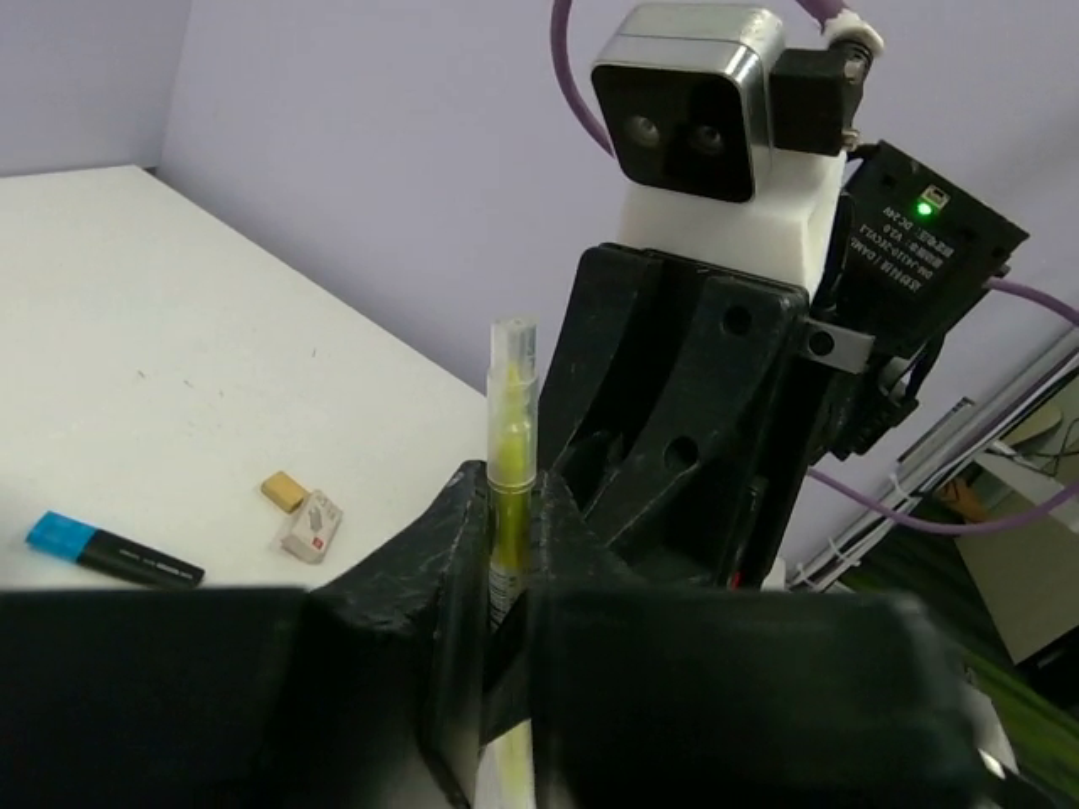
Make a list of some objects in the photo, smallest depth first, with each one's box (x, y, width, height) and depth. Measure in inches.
blue and black marker: [27, 512, 177, 78], 16.8 in
white eraser: [280, 490, 62, 75], 20.1 in

